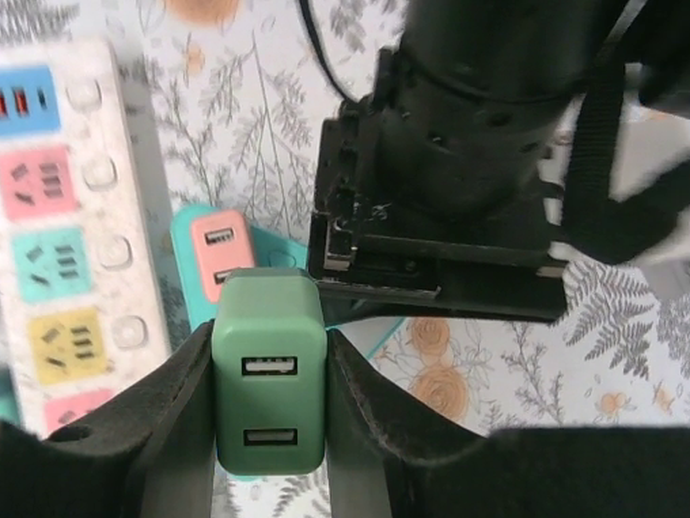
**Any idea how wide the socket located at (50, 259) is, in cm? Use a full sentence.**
For the socket located at (50, 259), the width is 3.5 centimetres.

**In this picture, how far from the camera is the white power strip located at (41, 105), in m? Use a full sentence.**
In this image, the depth of the white power strip located at (41, 105) is roughly 0.270 metres.

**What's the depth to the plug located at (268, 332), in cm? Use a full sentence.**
The camera sees the plug located at (268, 332) at a depth of 11.6 centimetres.

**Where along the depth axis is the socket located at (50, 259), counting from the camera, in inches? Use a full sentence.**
The socket located at (50, 259) sits 10.5 inches from the camera.

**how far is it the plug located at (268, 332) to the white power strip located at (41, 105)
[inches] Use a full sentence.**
The plug located at (268, 332) and the white power strip located at (41, 105) are 8.5 inches apart.

